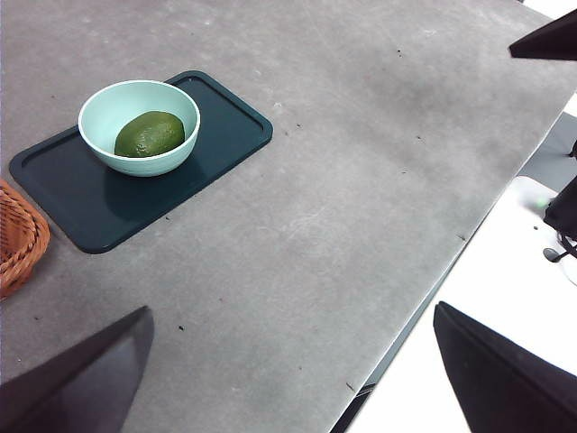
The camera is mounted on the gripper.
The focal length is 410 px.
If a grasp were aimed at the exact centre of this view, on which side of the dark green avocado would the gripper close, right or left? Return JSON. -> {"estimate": "right"}
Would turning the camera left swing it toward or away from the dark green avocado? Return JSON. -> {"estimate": "toward"}
